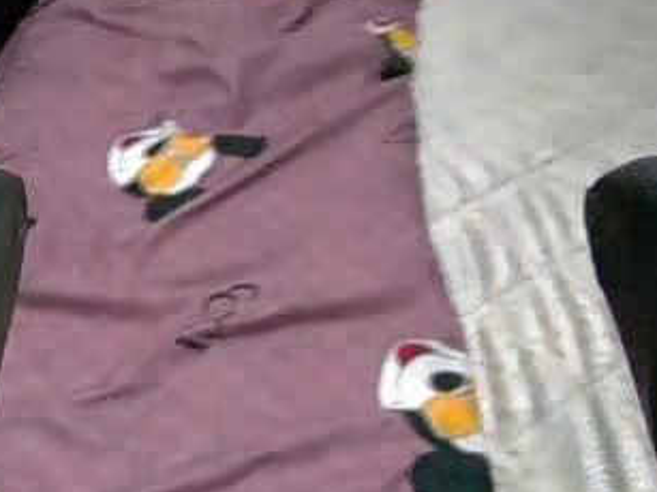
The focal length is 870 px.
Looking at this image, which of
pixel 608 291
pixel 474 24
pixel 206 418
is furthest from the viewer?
pixel 474 24

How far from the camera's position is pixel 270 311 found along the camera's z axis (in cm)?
59.4

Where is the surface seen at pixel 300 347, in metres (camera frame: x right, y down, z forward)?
(-0.019, 0.064, 0.579)

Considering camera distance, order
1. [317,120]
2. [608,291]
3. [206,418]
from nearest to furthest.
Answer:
[608,291], [206,418], [317,120]

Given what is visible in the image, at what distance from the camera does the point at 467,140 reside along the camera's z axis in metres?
0.843

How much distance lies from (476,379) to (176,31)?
20.02 inches

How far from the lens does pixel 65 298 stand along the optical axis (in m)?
0.590

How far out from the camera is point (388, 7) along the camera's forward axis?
0.995 metres

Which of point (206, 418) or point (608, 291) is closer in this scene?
point (608, 291)

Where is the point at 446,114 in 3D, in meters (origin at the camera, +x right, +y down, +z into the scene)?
(0.117, -0.133, 0.882)

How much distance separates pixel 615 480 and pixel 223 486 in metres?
0.234

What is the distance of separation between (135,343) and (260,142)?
0.256 m

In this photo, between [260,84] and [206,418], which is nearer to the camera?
[206,418]

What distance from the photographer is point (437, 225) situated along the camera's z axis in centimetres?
73.4

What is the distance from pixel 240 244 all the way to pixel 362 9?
42.8 cm

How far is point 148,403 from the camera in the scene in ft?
1.743

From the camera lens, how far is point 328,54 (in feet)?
2.883

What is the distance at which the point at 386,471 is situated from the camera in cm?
51.2

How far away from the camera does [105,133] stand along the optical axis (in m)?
0.761

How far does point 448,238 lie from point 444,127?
178 mm

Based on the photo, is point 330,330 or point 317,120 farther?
point 317,120

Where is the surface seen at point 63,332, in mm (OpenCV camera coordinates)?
(-174, 57, 571)

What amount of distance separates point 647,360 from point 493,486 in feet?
1.464
